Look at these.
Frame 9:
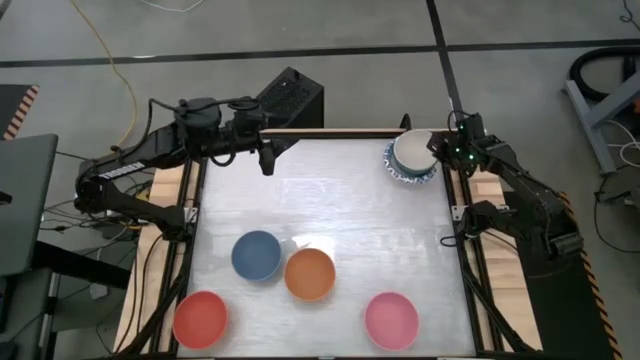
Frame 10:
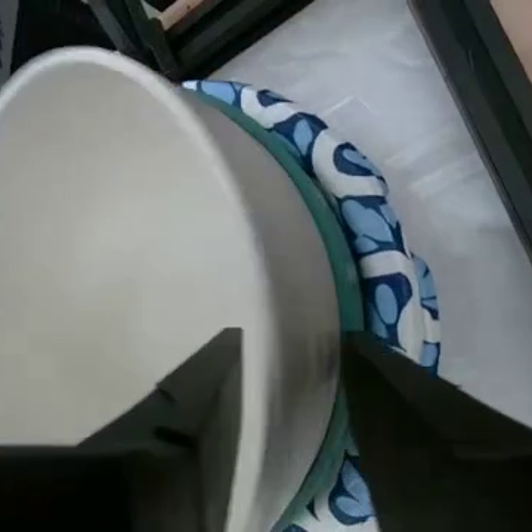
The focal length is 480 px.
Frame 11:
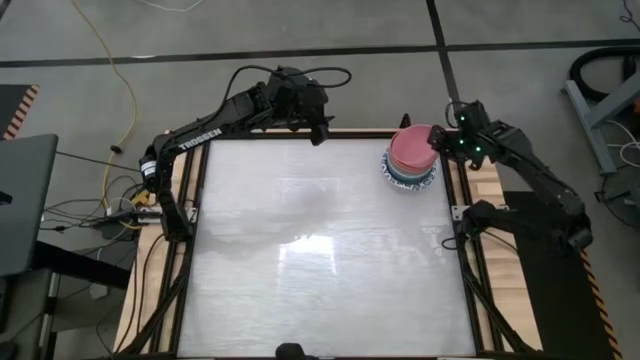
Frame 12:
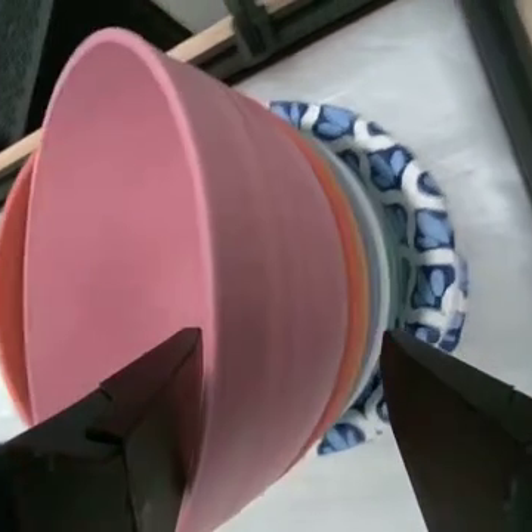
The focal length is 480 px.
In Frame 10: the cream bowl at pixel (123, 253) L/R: left
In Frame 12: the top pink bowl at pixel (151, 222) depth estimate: 7.9 inches
